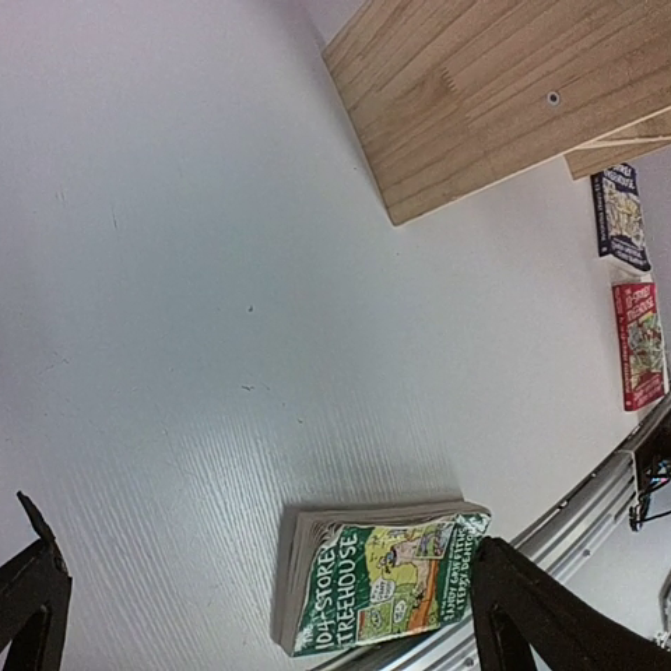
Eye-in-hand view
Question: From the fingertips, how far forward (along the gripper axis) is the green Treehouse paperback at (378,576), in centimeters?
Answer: 17.7 cm

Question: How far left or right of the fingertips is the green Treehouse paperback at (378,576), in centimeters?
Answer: right: 8.9 cm

